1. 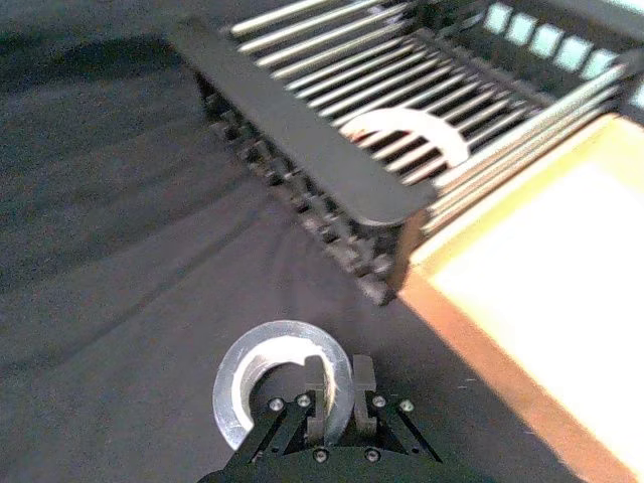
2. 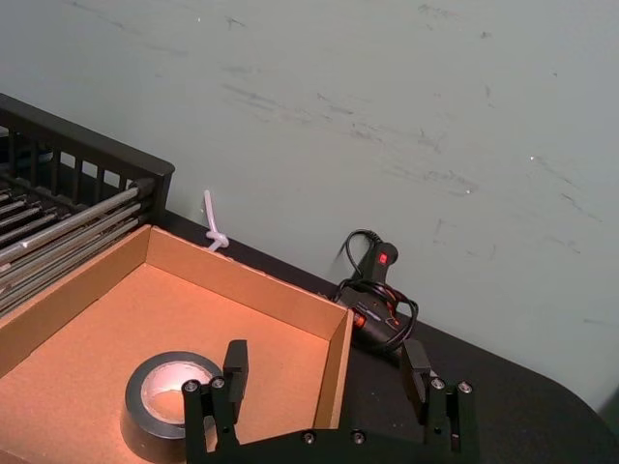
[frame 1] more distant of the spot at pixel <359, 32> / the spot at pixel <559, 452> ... the spot at pixel <359, 32>
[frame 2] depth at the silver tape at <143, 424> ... 198 millimeters
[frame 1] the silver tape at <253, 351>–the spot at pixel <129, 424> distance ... 78 millimeters
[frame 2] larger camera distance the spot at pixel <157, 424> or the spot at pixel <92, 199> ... the spot at pixel <92, 199>
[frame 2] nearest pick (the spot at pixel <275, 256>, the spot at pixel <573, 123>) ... the spot at pixel <573, 123>
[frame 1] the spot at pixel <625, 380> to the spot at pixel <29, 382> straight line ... 317 millimeters
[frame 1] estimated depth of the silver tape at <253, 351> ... 186 millimeters
